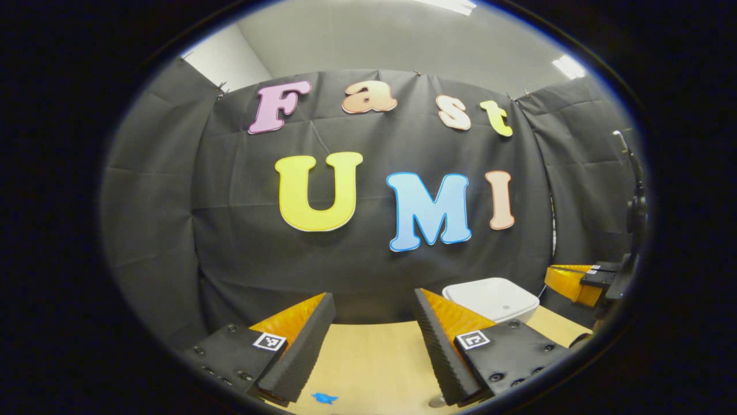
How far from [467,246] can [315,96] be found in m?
1.069

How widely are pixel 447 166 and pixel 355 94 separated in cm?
57.8

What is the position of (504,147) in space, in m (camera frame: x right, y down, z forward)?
(0.718, -0.388, 0.741)

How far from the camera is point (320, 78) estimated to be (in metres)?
0.711

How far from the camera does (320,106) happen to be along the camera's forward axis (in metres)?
0.713

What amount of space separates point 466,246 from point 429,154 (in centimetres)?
48.7

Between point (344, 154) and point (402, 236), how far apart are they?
1.416 ft

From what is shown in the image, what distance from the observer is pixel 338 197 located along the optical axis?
0.684 metres

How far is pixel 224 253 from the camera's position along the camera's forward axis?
66.1 centimetres

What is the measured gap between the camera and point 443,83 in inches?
29.03

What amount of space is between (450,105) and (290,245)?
3.482 ft

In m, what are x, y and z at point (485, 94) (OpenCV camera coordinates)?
(0.716, -0.822, 0.748)

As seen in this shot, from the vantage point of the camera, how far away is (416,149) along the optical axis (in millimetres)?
723

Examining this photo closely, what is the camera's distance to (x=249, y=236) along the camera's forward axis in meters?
0.680

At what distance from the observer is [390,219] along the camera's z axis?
27.93 inches

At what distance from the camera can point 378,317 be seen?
678 millimetres

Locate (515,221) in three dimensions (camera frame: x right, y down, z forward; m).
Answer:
(0.758, 0.059, 0.747)

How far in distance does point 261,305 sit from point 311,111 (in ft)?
3.519
